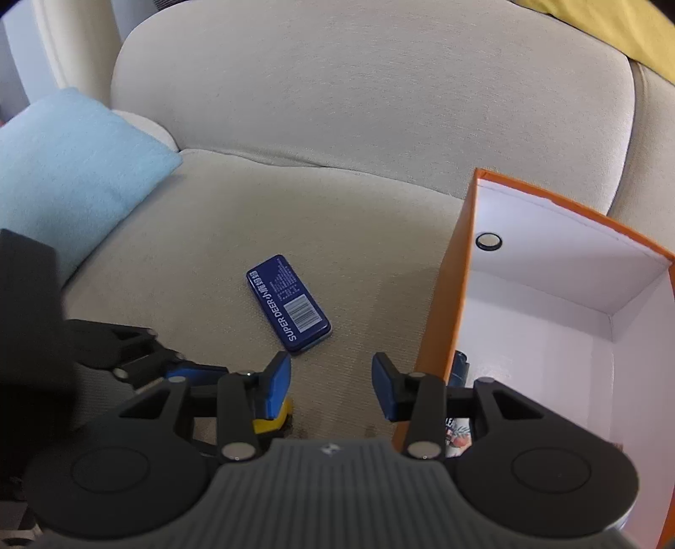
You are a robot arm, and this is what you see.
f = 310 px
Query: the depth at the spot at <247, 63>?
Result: 0.350 m
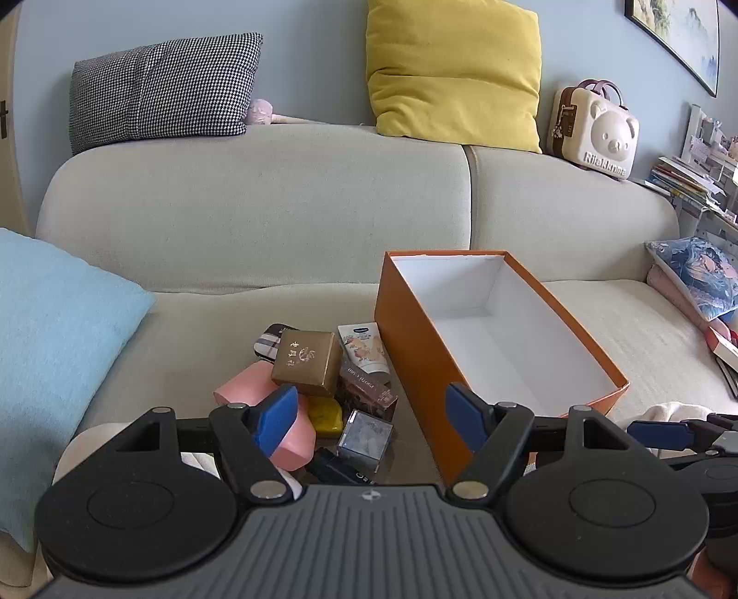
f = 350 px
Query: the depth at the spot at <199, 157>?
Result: 0.521 m
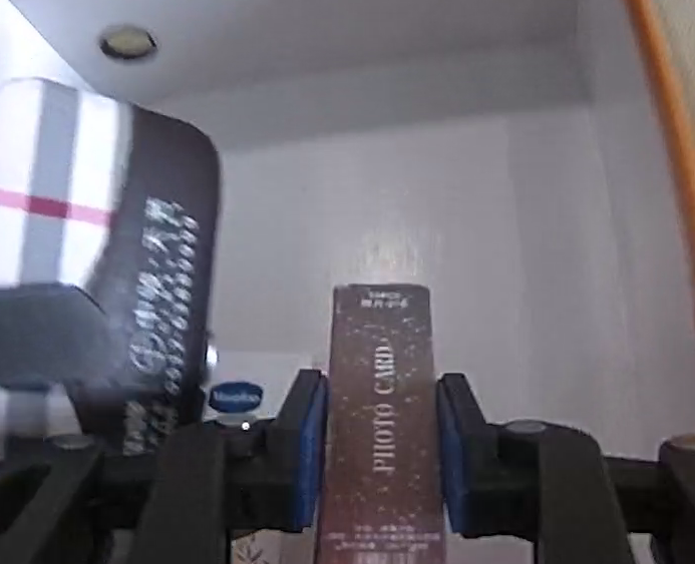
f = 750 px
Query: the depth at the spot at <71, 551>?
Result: 0.074 m
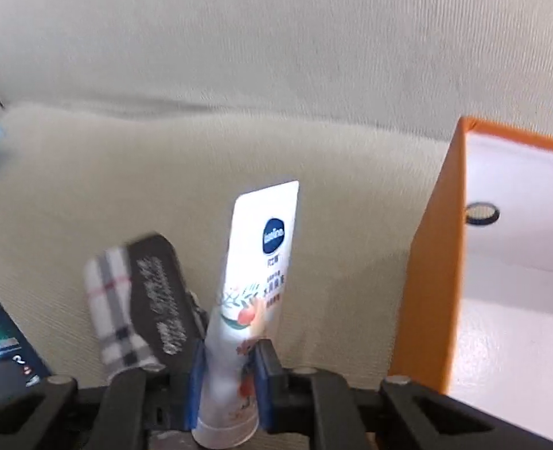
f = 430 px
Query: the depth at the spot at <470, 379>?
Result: 0.227 m
